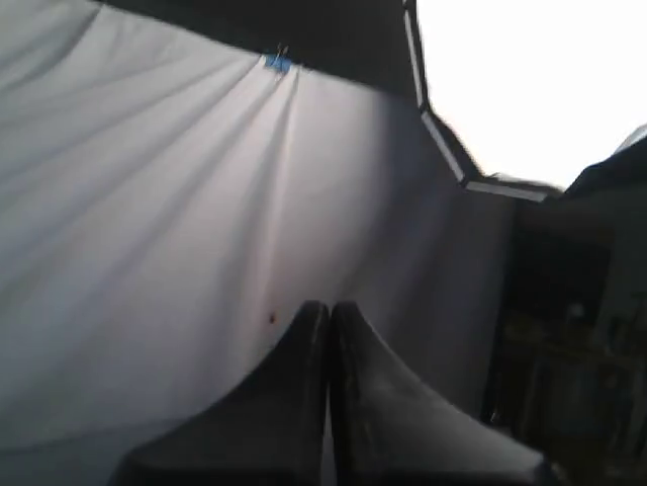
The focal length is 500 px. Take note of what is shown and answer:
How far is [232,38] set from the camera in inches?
38.89

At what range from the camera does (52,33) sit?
0.902 metres

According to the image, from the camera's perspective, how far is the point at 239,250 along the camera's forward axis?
3.206ft

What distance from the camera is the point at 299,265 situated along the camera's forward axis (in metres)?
0.996

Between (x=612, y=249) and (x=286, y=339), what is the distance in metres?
2.372

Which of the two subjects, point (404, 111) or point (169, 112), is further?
point (404, 111)

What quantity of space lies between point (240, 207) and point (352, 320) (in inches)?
34.76

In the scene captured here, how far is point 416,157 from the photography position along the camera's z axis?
3.335 feet

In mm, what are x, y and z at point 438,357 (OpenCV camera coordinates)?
(241, 280, 1040)

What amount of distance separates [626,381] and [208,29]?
2.197 metres

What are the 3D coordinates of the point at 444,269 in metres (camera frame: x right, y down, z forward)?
(0.251, 0.096, 1.029)

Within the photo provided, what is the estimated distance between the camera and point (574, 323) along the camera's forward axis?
7.283 ft

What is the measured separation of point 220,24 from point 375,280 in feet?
1.953

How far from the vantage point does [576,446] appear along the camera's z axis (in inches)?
90.06

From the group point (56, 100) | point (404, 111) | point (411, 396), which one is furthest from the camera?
point (404, 111)

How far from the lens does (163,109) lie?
3.075 feet

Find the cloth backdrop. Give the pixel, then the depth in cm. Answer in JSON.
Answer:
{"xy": [153, 203], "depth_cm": 94.9}

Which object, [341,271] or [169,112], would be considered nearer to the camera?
[169,112]
